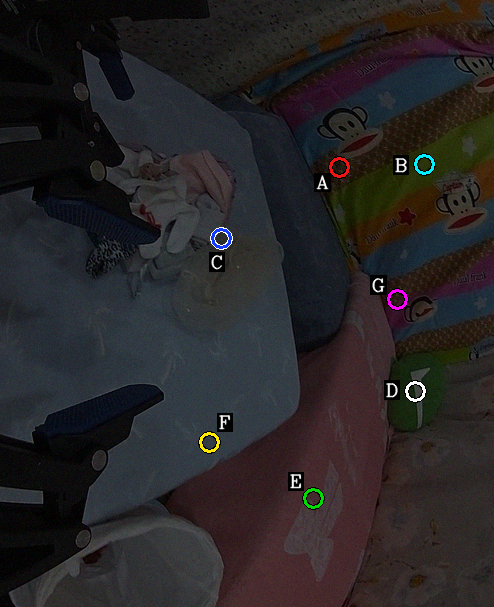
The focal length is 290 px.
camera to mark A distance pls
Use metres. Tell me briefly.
Approximately 0.910 meters.
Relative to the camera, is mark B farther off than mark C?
Yes.
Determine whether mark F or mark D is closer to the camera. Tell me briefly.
It looks like mark F is nearer.
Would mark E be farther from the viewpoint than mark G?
No.
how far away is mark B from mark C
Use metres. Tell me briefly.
Approximately 0.825 meters.
